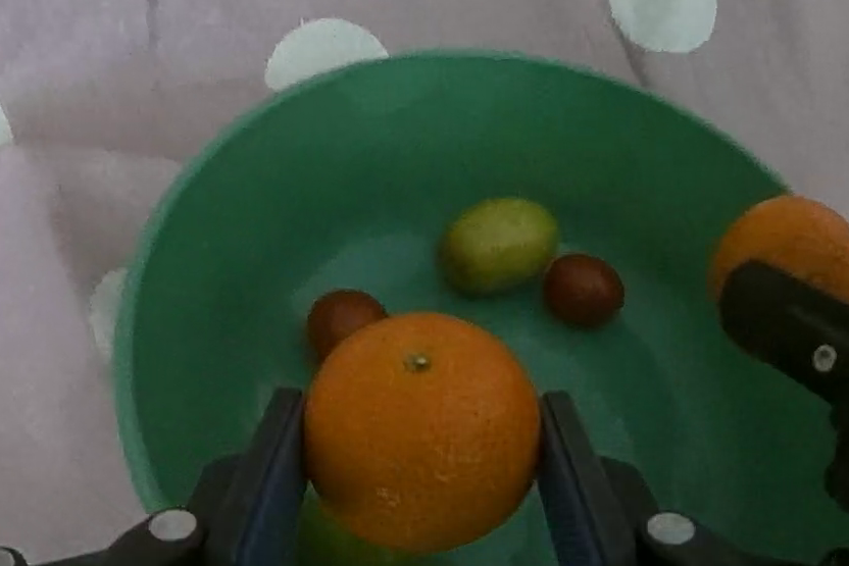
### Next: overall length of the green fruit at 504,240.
4.6 cm

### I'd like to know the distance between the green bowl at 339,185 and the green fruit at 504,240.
6.1 cm

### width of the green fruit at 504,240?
3.2 cm

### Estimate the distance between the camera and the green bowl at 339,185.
21.3 cm

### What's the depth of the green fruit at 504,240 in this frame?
22.1 cm

